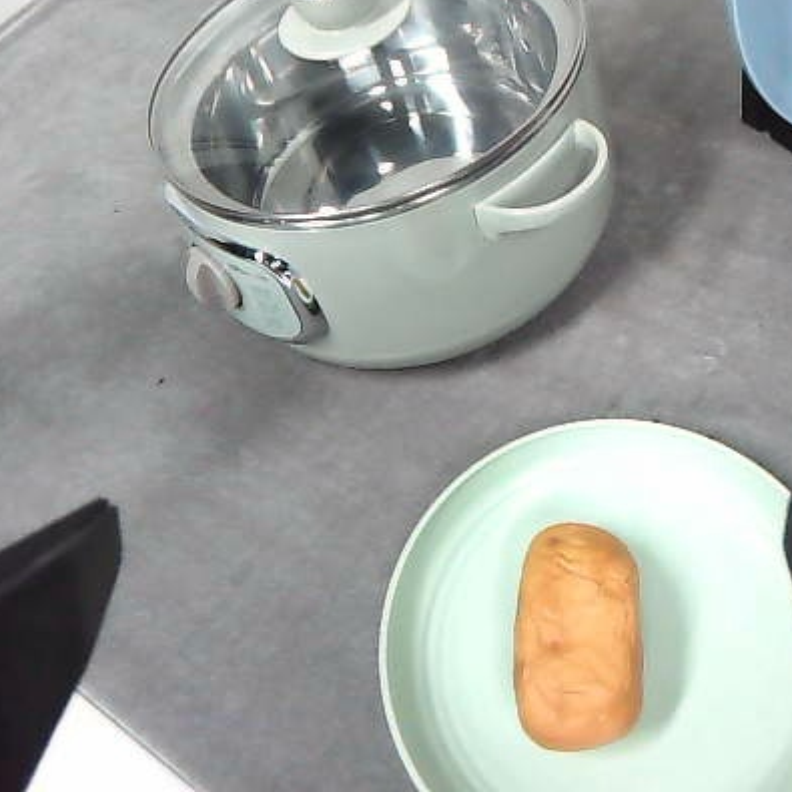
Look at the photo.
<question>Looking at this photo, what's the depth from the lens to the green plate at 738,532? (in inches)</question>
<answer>16.3</answer>
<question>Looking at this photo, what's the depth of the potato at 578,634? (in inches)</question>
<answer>14.1</answer>
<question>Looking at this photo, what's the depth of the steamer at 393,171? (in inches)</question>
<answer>23.3</answer>
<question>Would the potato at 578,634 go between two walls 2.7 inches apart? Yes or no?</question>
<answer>Yes</answer>
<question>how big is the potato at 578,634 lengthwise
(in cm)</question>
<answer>8.7</answer>
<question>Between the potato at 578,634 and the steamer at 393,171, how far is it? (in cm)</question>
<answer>33.2</answer>
